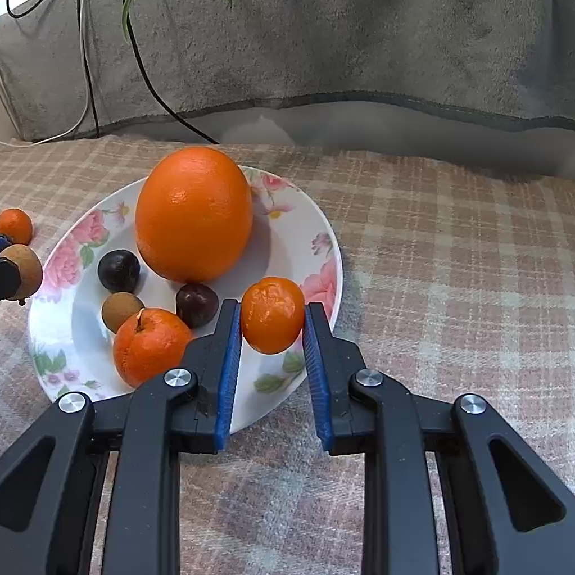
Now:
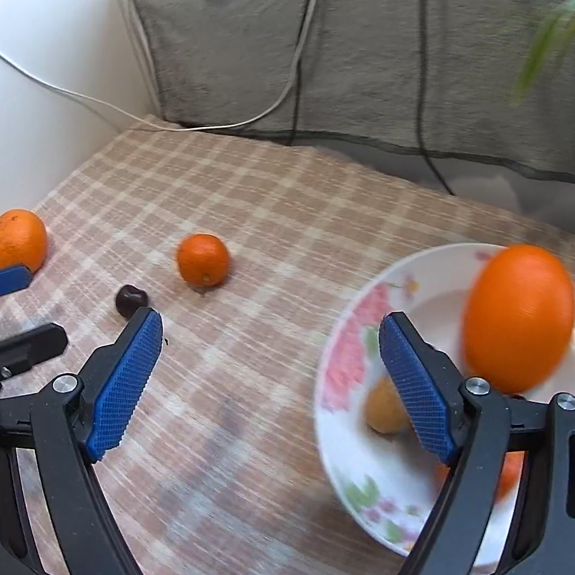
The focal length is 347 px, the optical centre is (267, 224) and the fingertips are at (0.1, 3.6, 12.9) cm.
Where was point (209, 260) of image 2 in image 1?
[11, 224]
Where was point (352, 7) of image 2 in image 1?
[107, 15]
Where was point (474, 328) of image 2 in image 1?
[141, 226]
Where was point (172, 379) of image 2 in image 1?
out of view
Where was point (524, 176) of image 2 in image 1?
[275, 108]
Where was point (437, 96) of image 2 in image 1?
[180, 64]
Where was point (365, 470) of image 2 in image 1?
[61, 347]
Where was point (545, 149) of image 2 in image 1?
[284, 77]
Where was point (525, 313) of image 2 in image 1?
[175, 202]
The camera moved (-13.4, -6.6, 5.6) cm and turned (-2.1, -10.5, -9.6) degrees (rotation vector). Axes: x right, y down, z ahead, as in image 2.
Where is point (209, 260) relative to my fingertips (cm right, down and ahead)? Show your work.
In image 1: (11, 224)
Lens distortion: too large to triangulate
Estimated depth ≈ 22.4 cm
Right of the camera ≈ -3.9 cm
Down from the camera ≈ 2.3 cm
Offset = (right, down, depth) - fingertips = (-3.9, 2.3, 22.4) - (0.1, 3.6, 12.9) = (-4.0, -1.3, 9.5) cm
Would closing now pinch that exact spot? no
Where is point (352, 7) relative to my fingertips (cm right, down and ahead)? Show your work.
In image 1: (107, 15)
Lens distortion: too large to triangulate
Estimated depth ≈ 22.4 cm
Right of the camera ≈ 6.5 cm
Down from the camera ≈ -16.7 cm
Offset = (right, down, depth) - fingertips = (6.5, -16.7, 22.4) - (0.1, 3.6, 12.9) = (6.4, -20.3, 9.5) cm
Would closing now pinch that exact spot? no
